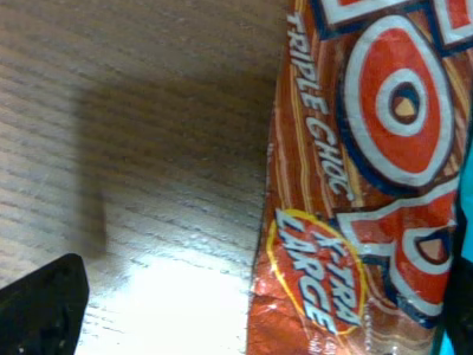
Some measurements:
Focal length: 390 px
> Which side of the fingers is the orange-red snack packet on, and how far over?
Looks like 2.2 cm to the right.
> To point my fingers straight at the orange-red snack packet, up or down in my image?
Should be up.
